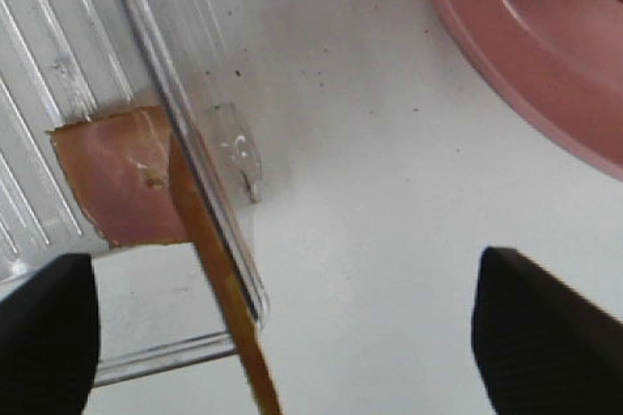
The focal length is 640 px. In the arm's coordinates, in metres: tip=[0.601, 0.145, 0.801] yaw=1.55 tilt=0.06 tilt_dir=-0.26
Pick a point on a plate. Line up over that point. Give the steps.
Plate: pixel (607, 77)
Going straight down, the gripper lands at: (283, 296)
Gap right in the picture ≈ 0.082 m
Gap up in the picture ≈ 0.024 m
Picture right, in the arm's axes = (cos(yaw), sin(yaw)) = (cos(1.55), sin(1.55)) = (0.021, 1.000)
Picture up, in the arm's axes = (-sin(yaw), cos(yaw)) = (-1.000, 0.021)
Move = gap right × picture right + gap up × picture up = 0.082 × (0.021, 1.000) + 0.024 × (-1.000, 0.021) = (-0.022, 0.083) m
Target = tip + move = (0.601, 0.145) + (-0.022, 0.083) = (0.579, 0.228) m
Length of the move = √((-0.022)² + 0.083²) = 0.086 m
Lined up to begin with (within 0.02 m)? 0.086 ≥ 0.02, so no
